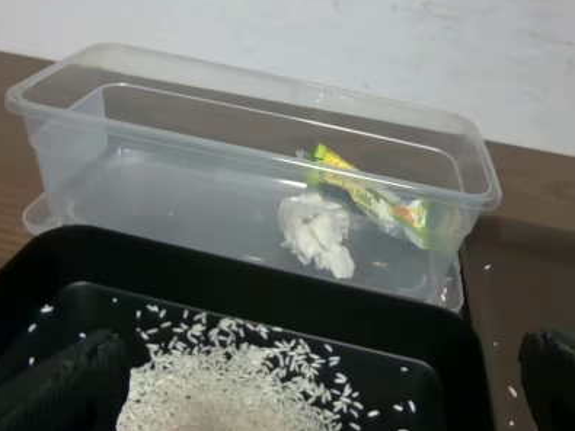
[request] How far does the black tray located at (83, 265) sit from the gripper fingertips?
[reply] 0.256 m.
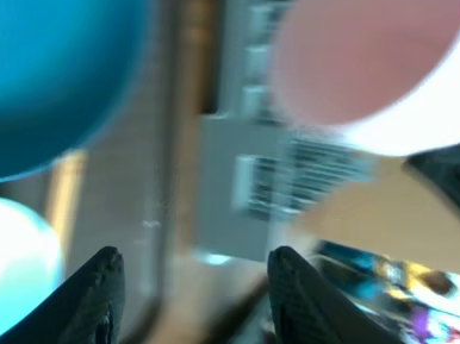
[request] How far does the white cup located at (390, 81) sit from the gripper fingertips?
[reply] 0.093 m.
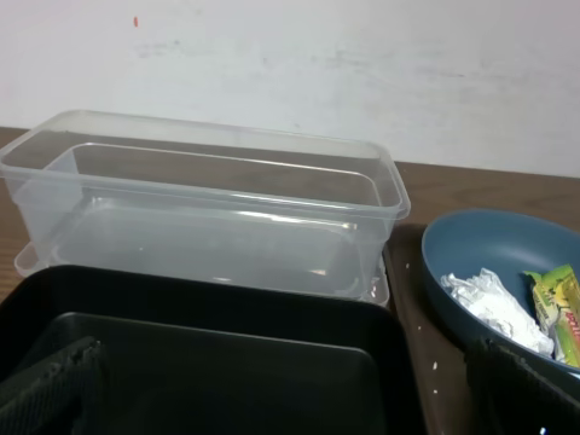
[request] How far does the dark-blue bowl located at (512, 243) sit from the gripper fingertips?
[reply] 0.391 m.
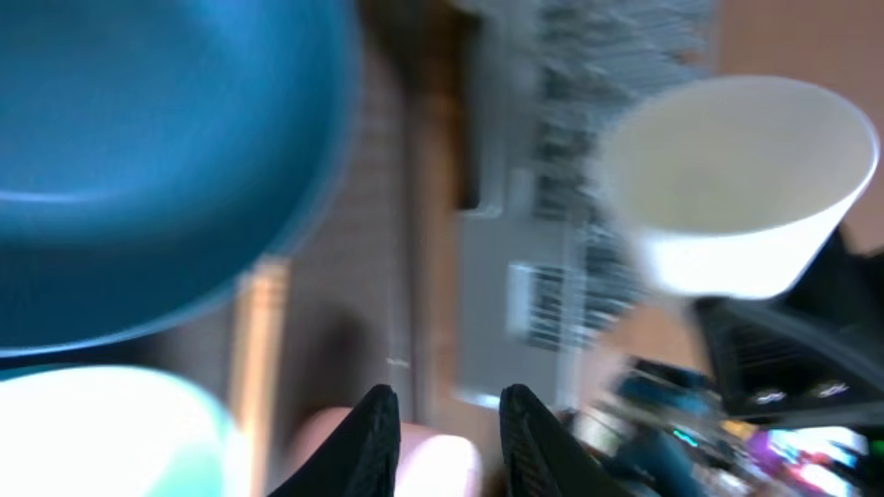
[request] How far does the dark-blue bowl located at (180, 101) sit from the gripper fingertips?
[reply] 0.175 m.
